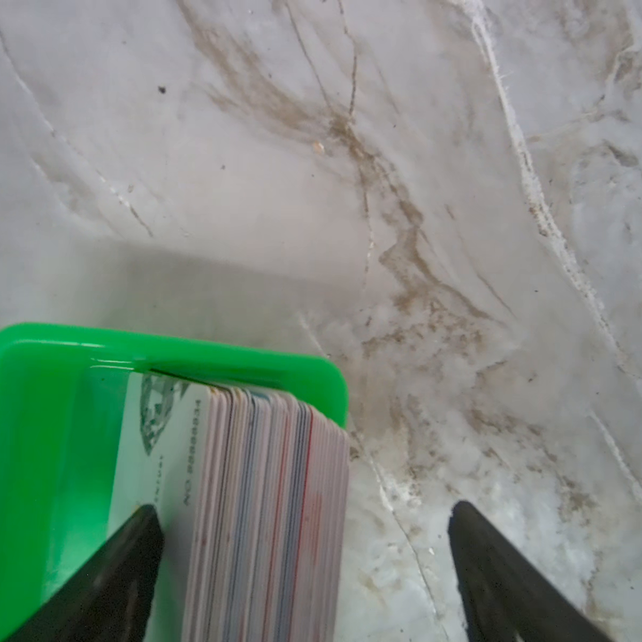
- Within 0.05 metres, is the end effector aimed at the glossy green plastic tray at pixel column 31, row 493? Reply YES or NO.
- NO
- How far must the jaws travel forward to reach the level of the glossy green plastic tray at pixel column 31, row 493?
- 21 millimetres
